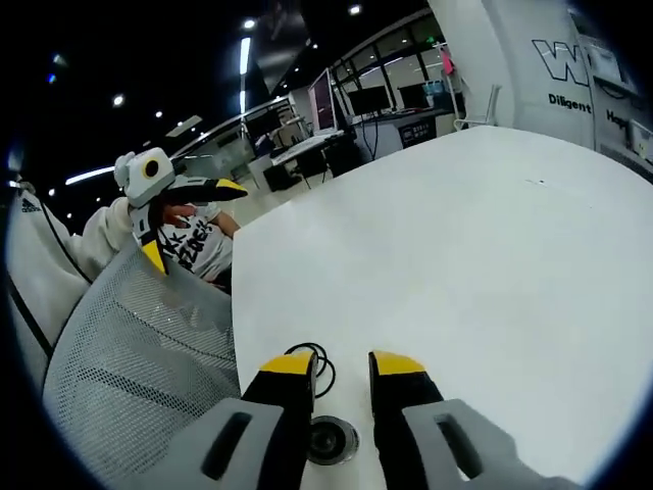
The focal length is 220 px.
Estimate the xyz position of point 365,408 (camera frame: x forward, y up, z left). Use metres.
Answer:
(0.135, -0.122, -0.023)

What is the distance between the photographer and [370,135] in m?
2.022

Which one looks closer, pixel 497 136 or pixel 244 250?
pixel 244 250

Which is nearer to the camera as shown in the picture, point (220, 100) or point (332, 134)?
point (332, 134)

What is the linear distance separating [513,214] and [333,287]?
0.283m

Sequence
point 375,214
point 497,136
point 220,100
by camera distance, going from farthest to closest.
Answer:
point 220,100 → point 497,136 → point 375,214

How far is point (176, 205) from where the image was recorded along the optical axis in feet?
0.850

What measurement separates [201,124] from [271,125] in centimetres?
241.6

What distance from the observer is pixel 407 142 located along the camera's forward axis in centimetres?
192.0

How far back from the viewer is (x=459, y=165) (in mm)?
423

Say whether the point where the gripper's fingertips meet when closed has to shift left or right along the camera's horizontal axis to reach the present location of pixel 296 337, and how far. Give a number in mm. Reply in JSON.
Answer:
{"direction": "left", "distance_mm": 46}

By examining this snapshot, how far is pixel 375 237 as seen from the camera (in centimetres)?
31.0

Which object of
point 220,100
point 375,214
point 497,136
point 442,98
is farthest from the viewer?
point 220,100

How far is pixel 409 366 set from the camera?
8.2 cm

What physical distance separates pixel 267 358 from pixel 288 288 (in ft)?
0.346

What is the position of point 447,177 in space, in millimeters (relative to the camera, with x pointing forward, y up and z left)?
(393, 156, -235)

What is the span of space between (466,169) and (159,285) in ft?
1.969

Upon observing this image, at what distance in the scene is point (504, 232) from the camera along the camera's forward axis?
219 millimetres

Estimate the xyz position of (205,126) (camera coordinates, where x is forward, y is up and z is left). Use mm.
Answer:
(4050, 3166, 3286)

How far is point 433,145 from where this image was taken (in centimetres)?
61.5

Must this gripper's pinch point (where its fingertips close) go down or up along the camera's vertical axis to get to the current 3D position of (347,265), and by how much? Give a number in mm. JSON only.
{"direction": "up", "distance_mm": 43}

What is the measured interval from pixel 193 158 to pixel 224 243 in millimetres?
5178

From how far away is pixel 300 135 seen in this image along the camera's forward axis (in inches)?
162.59

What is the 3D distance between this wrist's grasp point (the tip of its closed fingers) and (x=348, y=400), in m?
0.063

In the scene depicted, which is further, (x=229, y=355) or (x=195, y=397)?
(x=229, y=355)

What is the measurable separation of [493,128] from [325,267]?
100.4cm

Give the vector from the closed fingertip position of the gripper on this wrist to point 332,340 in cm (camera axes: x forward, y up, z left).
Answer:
(7.4, -2.5, 0.8)
